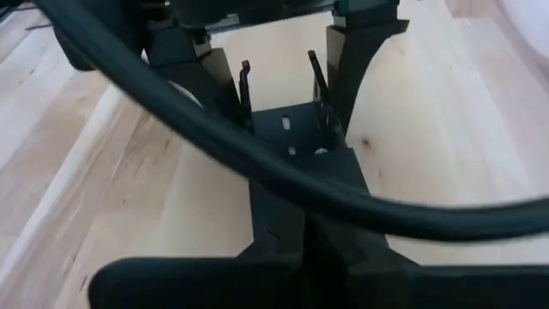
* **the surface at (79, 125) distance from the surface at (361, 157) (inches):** 8.6
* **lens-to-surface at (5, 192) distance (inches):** 7.4
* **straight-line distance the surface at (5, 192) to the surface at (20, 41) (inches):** 8.2
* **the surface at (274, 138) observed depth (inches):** 6.1
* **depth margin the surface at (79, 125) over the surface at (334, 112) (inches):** 2.5
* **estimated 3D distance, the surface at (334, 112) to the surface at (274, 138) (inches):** 1.5
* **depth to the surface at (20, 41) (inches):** 11.8
